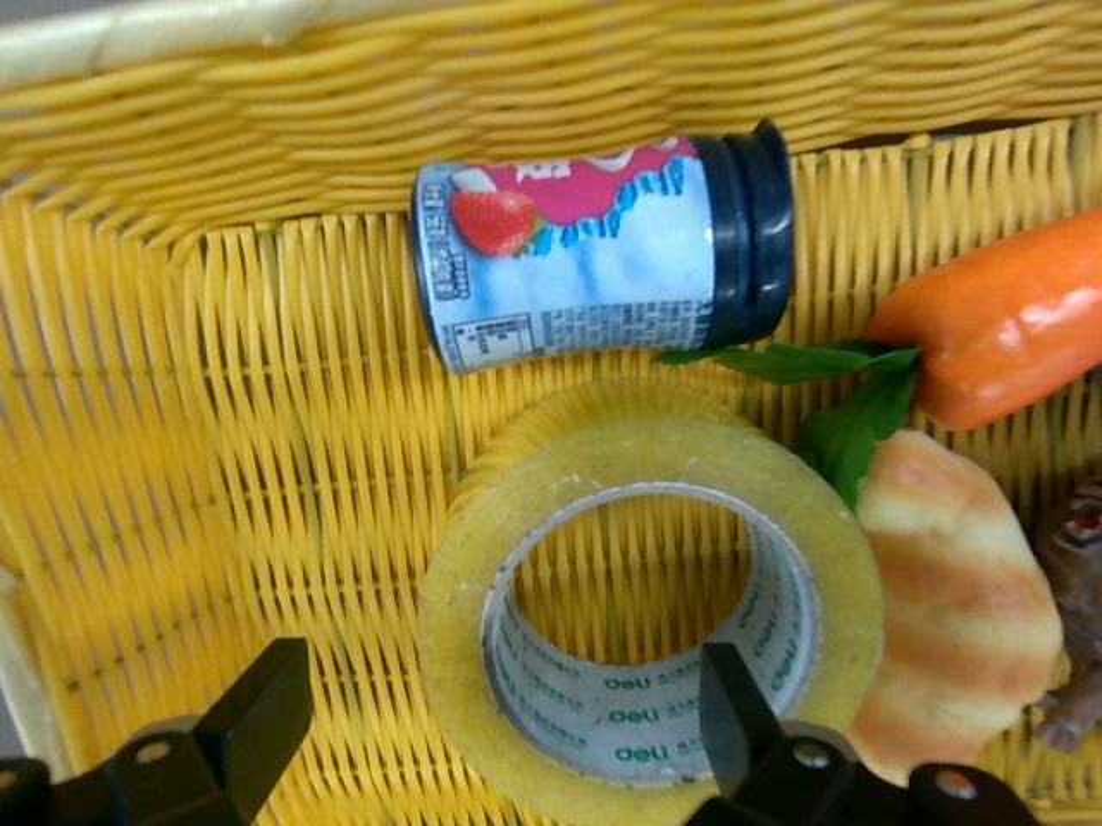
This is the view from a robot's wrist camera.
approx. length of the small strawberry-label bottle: 8 centimeters
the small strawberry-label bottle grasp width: 4 centimeters
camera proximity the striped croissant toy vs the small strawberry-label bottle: The small strawberry-label bottle
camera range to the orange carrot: 15 centimeters
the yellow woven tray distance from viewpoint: 13 centimeters
